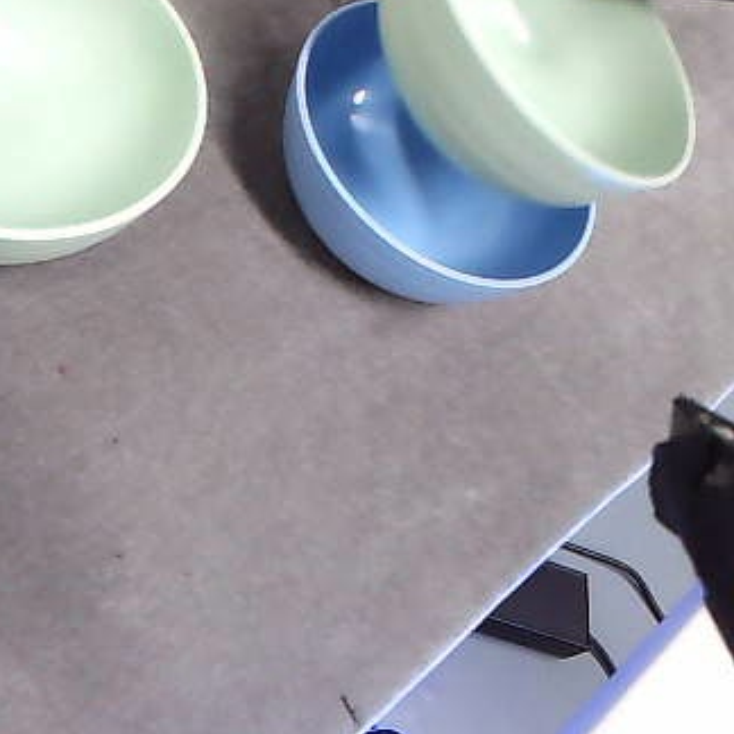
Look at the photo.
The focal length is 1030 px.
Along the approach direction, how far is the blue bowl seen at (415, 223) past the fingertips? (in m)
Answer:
0.299 m
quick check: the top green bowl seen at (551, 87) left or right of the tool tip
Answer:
right
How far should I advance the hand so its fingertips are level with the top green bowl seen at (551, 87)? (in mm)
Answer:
318 mm
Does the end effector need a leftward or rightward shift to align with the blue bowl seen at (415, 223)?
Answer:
right
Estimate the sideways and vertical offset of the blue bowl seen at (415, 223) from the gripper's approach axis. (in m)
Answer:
right by 0.042 m, down by 0.080 m
